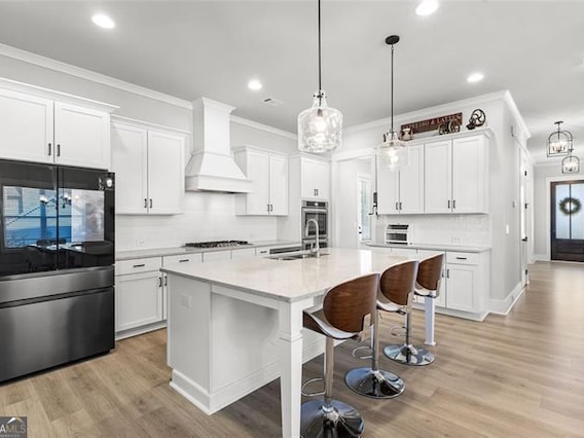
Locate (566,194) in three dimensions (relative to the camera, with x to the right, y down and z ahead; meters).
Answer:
(7.70, -0.68, 9.15)

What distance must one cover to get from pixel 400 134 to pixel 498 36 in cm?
225

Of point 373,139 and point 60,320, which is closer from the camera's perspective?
point 60,320

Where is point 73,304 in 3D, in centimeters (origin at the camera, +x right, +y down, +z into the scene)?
(-192, 76, 287)

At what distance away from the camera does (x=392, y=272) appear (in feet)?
7.58

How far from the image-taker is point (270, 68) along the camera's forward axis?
3602mm

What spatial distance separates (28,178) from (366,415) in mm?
3111

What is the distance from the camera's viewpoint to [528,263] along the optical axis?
8.90 meters

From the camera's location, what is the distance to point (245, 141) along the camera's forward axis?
550cm

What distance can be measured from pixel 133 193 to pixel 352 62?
2.87 m

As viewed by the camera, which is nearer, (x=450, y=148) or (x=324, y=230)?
(x=450, y=148)

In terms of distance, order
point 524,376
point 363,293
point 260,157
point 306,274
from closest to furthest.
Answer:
point 363,293 < point 306,274 < point 524,376 < point 260,157

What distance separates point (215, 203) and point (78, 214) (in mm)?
2204

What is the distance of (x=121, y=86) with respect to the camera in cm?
391

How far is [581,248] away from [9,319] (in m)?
12.0

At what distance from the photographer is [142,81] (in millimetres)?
3893

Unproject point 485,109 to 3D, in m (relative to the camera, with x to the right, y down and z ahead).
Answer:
(2.65, -1.49, 4.44)

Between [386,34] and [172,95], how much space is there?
2.81 m

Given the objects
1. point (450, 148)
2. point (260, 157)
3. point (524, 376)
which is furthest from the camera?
point (260, 157)

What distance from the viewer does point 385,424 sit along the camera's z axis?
204 centimetres

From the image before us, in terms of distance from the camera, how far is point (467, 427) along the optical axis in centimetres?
200

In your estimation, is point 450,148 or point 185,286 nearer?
point 185,286

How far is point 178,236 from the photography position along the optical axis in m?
4.51
